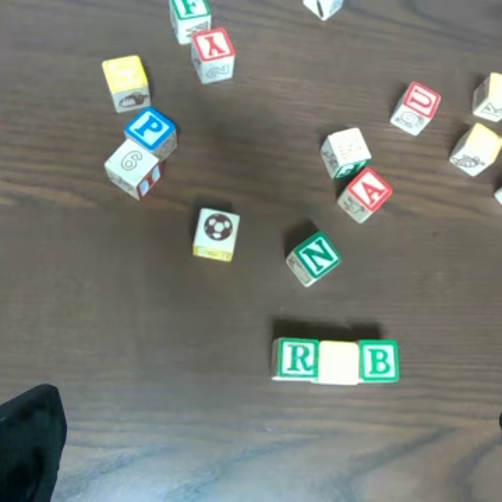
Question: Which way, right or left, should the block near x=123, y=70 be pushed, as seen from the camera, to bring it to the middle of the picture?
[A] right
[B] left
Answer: A

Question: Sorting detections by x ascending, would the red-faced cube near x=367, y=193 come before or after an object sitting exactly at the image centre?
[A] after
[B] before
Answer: A

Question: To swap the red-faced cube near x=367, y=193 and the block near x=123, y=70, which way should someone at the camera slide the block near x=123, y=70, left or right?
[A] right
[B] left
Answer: A

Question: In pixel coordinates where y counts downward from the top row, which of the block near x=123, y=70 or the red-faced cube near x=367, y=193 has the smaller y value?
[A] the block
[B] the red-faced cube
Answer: A

